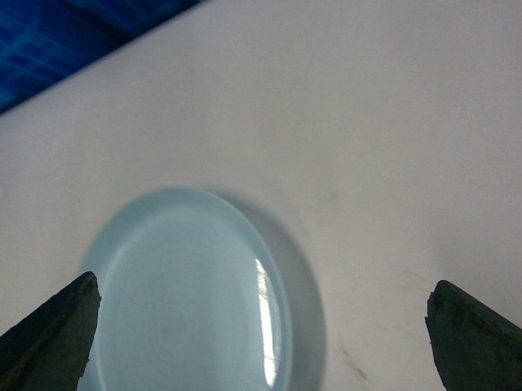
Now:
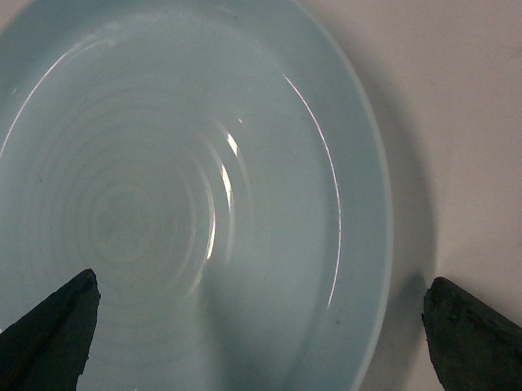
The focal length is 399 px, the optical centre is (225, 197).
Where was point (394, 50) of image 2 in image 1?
[286, 217]
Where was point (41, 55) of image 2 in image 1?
[118, 249]
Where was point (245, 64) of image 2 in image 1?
[223, 236]
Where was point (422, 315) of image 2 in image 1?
on the gripper
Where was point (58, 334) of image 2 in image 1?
on the gripper
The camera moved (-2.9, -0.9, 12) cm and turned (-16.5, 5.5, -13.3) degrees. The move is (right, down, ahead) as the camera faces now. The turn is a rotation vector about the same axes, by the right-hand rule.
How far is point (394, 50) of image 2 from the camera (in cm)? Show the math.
Same point in image 1: (286, 217)
Lens distortion: small
With the camera's turn undone = (286, 217) rotated by (16.5, -5.5, 13.3) degrees = (255, 111)
Disparity in x = 255 - 394 = -139 px
Pixels from centre = 255 - 225 = 30 px
Depth = (focal length × move right - pixels from centre × move ahead) / disparity = (399 × (-2.9) - 30 × 12) / (-139) = (-1157.1 - 360) / (-139) = -1517.1 / (-139) = 10.9 cm
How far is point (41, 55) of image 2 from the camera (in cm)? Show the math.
Same point in image 1: (118, 249)
Lens distortion: small
With the camera's turn undone = (118, 249) rotated by (16.5, -5.5, 13.3) degrees = (78, 102)
Disparity in y = 102 - 55 = 47 px
Pixels from centre = 102 - 197 = -95 px
Depth = (focal length × move down - pixels from centre × move ahead) / disparity = (399 × (-0.9) - (-95) × 12) / 47 = (-359.1 - (-1140)) / 47 = 780.9 / 47 = 16.6 cm
